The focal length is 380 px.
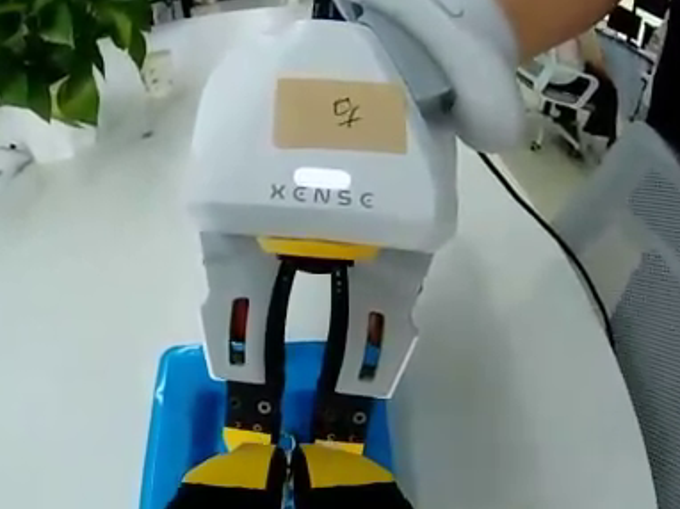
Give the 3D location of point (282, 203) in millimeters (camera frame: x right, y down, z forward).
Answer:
(-11, -9, 69)

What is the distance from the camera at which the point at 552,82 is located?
1.741 meters

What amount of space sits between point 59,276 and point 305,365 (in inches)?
10.40

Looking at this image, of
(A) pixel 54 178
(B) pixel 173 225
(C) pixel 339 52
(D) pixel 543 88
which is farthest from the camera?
(D) pixel 543 88

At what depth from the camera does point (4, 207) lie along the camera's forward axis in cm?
36.5

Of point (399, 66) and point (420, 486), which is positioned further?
point (420, 486)

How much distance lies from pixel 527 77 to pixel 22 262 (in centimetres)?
236.5

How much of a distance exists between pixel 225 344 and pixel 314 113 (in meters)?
0.101

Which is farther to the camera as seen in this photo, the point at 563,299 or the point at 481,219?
the point at 481,219

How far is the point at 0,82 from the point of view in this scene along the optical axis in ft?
0.854

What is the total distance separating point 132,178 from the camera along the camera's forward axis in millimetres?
399

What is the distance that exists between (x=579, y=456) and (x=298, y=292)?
252mm

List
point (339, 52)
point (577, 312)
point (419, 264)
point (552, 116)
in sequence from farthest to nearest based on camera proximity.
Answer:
point (552, 116)
point (577, 312)
point (419, 264)
point (339, 52)

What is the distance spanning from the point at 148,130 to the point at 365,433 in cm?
52.3

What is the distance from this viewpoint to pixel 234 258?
0.133 meters

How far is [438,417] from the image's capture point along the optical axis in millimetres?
223

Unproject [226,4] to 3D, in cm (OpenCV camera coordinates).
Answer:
(-142.4, -353.4, 422.7)

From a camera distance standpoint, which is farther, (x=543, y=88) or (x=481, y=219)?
(x=543, y=88)

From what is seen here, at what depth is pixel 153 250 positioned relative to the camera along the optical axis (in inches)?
12.47

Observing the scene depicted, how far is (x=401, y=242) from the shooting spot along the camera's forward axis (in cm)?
7.6

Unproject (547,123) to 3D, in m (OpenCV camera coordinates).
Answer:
(1.336, -0.828, 2.020)

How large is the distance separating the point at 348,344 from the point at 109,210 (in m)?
0.345

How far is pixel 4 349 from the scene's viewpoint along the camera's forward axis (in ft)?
0.733
